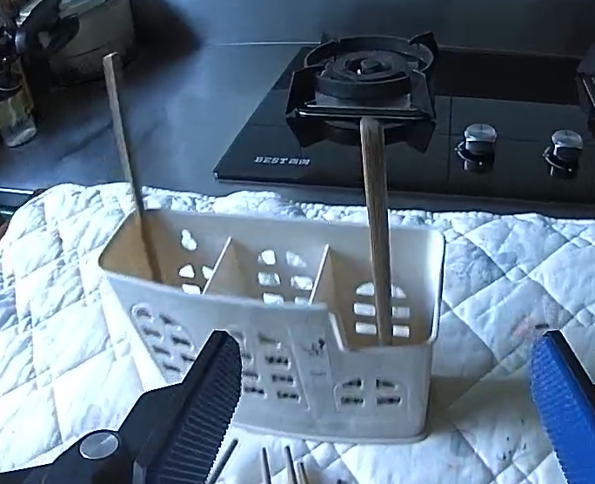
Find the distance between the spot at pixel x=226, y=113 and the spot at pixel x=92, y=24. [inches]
About 14.1in.
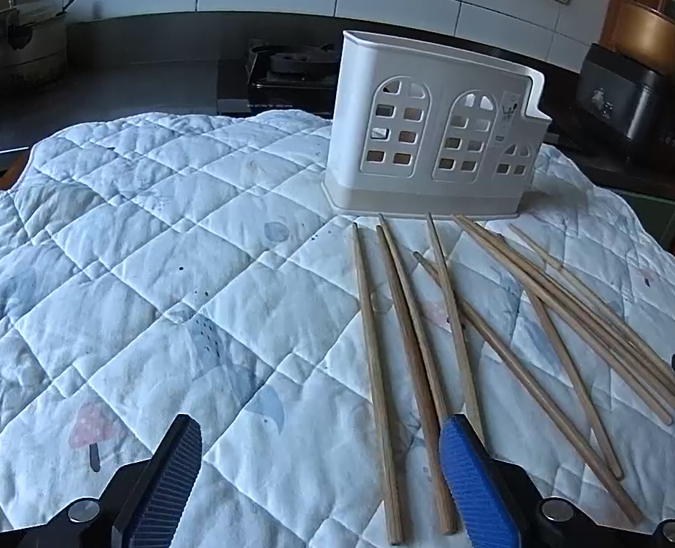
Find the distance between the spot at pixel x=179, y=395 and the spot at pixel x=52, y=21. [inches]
About 34.3in.
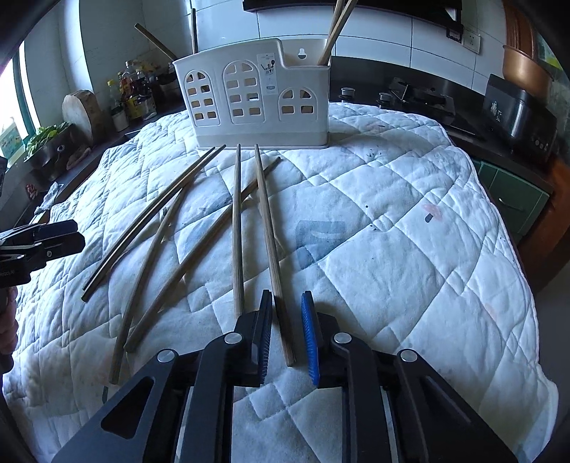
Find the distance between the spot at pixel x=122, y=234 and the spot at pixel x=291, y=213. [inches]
About 6.9in.
